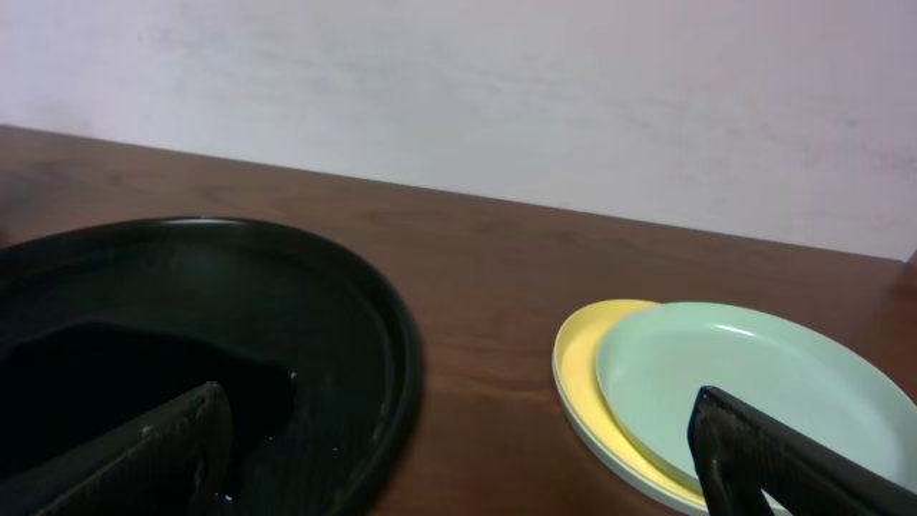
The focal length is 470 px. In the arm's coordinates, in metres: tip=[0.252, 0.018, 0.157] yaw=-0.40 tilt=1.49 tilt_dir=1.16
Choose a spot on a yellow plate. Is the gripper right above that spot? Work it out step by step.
Yellow plate: at (588, 324)
Spot straight below the gripper: below the image
Error right in the image ≈ 0.115 m
Error up in the image ≈ 0.230 m
Image right, in the arm's axes = (cos(yaw), sin(yaw)) = (cos(-0.40), sin(-0.40)) = (0.921, -0.389)
Image up, in the arm's axes = (-sin(yaw), cos(yaw)) = (0.389, 0.921)
Move = error right × image right + error up × image up = 0.115 × (0.921, -0.389) + 0.230 × (0.389, 0.921) = (0.195, 0.167) m
New position = tip + move = (0.252, 0.018) + (0.195, 0.167) = (0.447, 0.185) m
Length of the move = √(0.195² + 0.167²) = 0.257 m
Lined up (within 0.02 m)? 0.257 ≥ 0.02, so no
